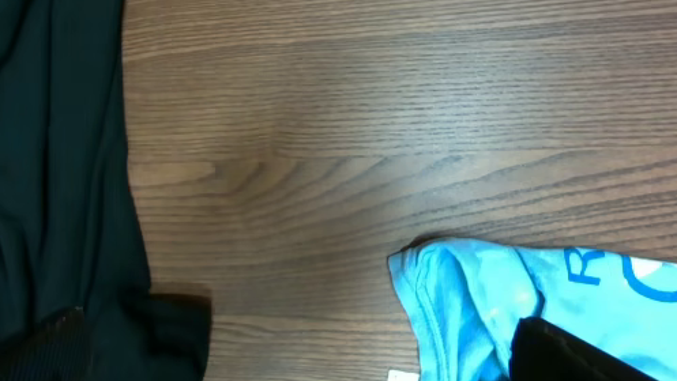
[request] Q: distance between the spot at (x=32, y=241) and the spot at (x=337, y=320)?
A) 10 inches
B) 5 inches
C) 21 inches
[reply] A
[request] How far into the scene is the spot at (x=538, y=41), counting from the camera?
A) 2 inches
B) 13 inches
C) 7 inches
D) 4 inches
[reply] B
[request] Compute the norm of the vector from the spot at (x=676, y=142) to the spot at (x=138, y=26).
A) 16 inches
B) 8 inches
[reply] A
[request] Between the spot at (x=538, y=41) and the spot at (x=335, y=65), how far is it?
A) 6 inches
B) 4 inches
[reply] A
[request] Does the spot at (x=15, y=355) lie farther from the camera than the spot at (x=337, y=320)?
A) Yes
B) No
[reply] B
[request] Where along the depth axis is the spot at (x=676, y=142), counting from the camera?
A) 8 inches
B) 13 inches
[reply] B
